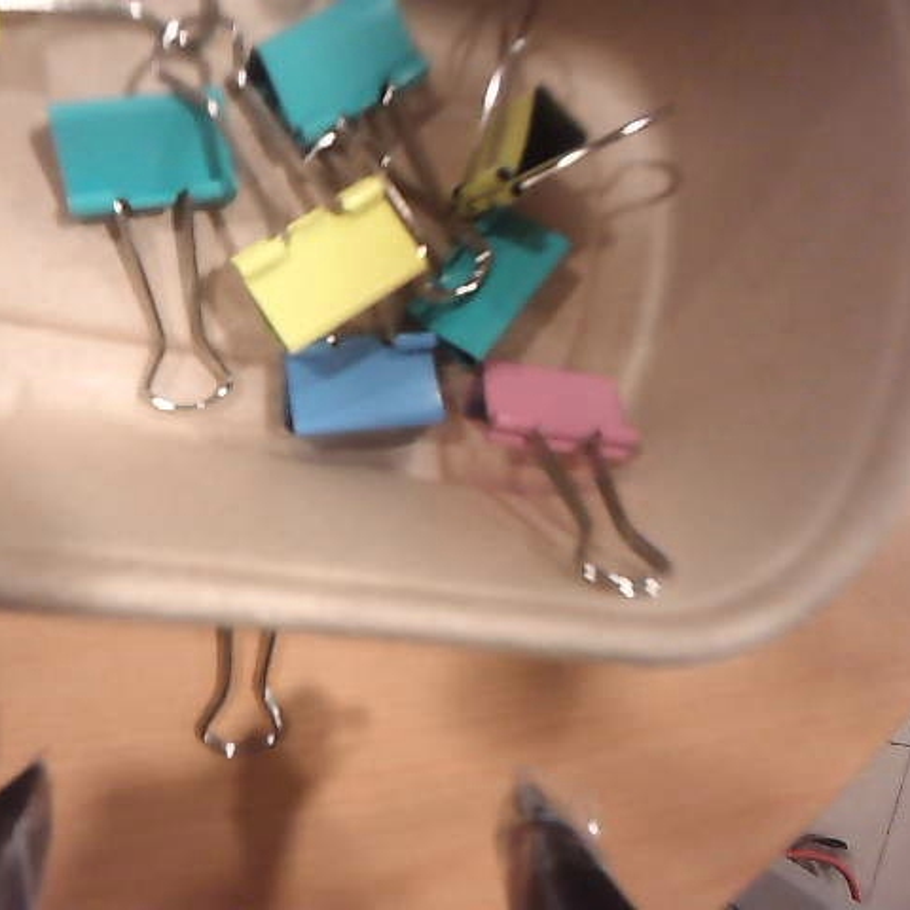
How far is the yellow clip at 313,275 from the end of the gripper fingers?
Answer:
Approximately 0.07 m.
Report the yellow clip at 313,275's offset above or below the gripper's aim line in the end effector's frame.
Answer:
0.04 m up.
